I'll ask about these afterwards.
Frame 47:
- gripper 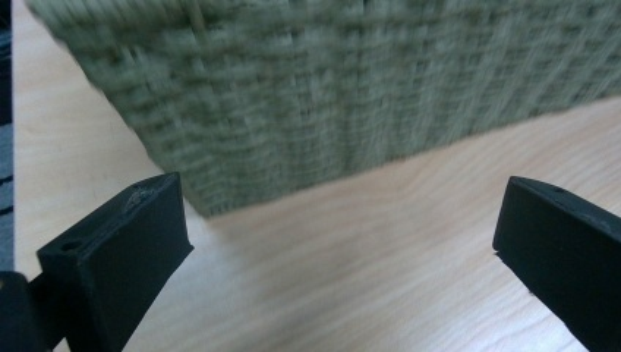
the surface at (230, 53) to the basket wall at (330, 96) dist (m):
0.04
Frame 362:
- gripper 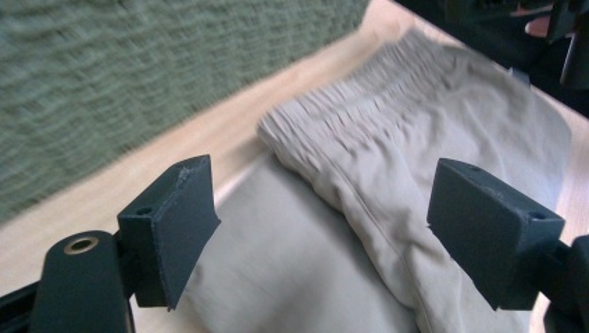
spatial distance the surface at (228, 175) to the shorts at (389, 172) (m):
0.10
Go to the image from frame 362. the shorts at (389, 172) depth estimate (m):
0.17
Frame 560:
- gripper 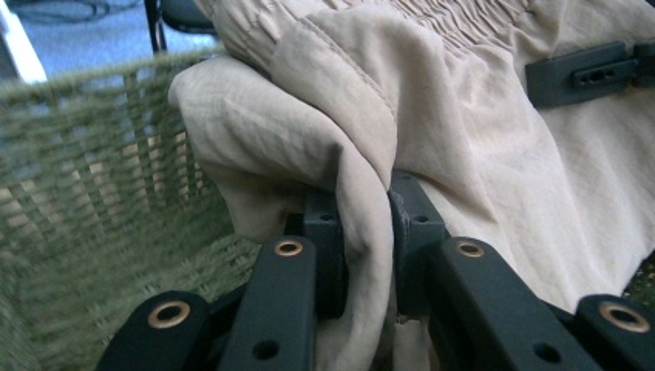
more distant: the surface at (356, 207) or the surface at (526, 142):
surface at (526, 142)
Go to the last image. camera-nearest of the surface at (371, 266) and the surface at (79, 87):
surface at (371, 266)
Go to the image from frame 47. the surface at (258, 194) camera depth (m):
0.17
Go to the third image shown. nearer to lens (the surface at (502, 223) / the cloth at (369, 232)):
cloth at (369, 232)
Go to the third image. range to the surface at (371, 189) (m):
0.08
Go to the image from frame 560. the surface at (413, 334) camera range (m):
0.08
